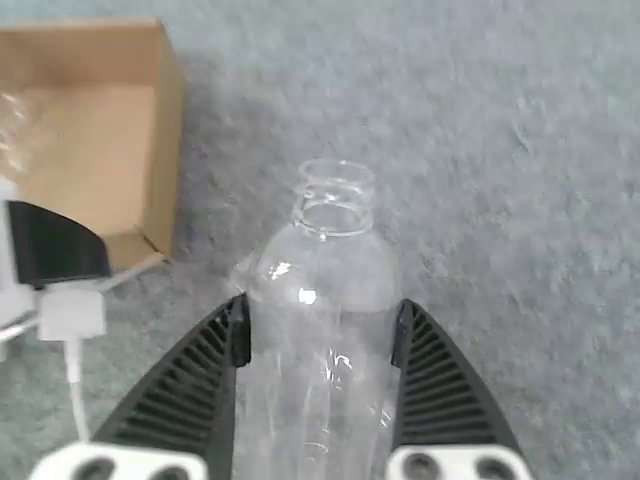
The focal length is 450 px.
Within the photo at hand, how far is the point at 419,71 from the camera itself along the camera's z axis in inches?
14.49

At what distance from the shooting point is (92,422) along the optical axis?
0.250 metres

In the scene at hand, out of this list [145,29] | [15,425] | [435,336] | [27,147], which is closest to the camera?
[435,336]

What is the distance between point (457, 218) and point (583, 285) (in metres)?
0.090

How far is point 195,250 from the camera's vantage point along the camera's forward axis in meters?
0.296

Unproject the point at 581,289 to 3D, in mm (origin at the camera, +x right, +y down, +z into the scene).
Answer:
(162, 31, 292)

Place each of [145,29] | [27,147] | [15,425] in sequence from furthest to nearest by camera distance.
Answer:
[27,147], [145,29], [15,425]

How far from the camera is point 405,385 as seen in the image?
102 mm

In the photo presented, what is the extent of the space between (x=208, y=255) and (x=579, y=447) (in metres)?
0.247

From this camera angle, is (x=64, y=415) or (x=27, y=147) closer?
(x=64, y=415)

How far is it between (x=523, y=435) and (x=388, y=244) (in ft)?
0.446

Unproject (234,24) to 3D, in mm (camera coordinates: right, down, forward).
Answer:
(-82, -185, 387)

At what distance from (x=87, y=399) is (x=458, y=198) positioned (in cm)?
26.5

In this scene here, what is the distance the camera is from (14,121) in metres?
0.333

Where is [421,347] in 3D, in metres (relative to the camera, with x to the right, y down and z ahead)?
(0.023, 0.027, 0.113)

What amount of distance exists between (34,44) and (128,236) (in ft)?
0.555

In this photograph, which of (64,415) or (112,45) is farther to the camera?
(112,45)

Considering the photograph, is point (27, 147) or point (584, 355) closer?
point (584, 355)

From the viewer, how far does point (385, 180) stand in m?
0.322

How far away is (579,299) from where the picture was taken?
289 millimetres

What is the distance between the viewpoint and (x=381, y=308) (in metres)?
0.132

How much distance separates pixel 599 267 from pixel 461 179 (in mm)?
107

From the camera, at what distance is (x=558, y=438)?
25.4 cm
